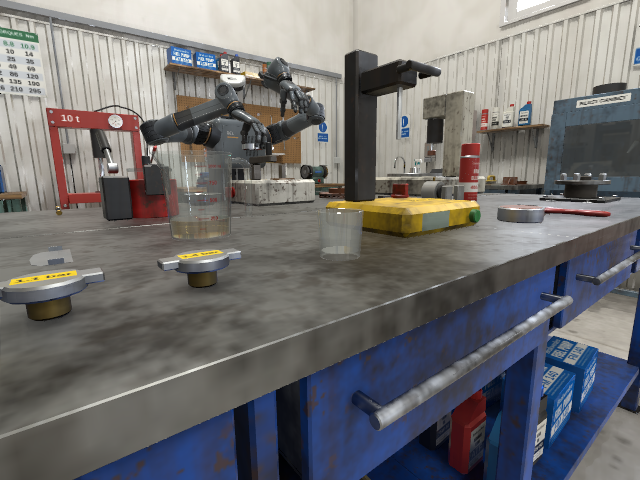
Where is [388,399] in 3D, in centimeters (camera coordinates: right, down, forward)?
(6.6, 15.3, 32.9)

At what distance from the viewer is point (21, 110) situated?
2961mm

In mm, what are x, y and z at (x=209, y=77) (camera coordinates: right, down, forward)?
(-1239, -1822, 3846)

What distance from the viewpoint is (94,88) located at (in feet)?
10.664

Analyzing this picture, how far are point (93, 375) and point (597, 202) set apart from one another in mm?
1469

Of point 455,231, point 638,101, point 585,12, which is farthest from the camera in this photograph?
point 585,12

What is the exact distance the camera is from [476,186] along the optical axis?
124.1 centimetres

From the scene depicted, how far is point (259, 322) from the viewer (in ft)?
0.821

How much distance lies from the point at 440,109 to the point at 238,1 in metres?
3.476

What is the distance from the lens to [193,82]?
12.401ft

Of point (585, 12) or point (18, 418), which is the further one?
point (585, 12)

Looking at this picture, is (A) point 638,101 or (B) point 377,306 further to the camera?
(A) point 638,101

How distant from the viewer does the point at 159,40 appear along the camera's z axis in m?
3.503

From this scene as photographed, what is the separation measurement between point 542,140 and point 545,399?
10.248 ft

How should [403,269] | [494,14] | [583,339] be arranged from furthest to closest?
[494,14]
[583,339]
[403,269]

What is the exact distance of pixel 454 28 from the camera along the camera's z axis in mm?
3825

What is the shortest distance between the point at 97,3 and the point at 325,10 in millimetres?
2781

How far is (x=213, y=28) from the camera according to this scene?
12.573ft

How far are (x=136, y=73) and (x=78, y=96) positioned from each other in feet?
1.913

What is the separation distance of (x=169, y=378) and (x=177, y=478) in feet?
0.247

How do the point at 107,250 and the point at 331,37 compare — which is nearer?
the point at 107,250

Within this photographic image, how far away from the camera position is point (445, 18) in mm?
3893

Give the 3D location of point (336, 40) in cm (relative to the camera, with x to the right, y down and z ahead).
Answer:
(23.4, -283.0, 486.6)
